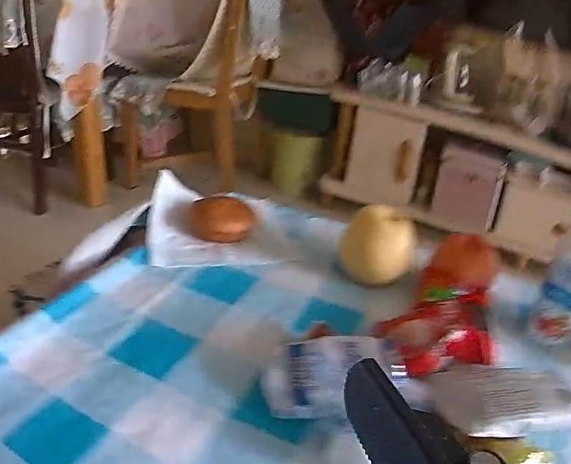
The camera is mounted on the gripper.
Prompt: depth of the green bin at pixel x=298, y=159
Response: Approximately 65.7 in.

Prompt: Work out how much farther the red wrapper at pixel x=442, y=333 lies from the camera than the white-blue wrapper at pixel x=305, y=385 does.
Response: Approximately 2.0 in.

Prompt: What's the front-to-back distance from the silver wrapper at pixel x=516, y=400 to the orange-red fruit at pixel x=464, y=256, relative to the camera?
Response: Approximately 6.4 in.

Prompt: how much further back is the bun at pixel x=224, y=219 compared to pixel x=159, y=379
Response: Approximately 7.1 in.

